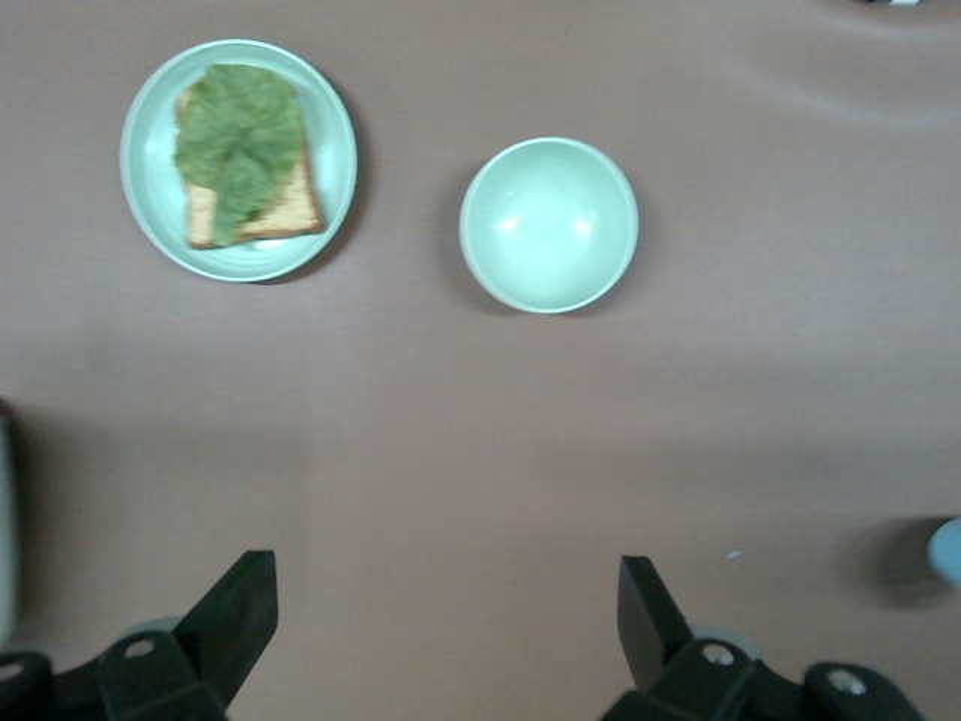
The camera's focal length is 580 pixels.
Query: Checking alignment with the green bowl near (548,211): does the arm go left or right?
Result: right
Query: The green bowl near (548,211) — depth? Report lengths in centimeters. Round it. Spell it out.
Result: forty-nine centimetres
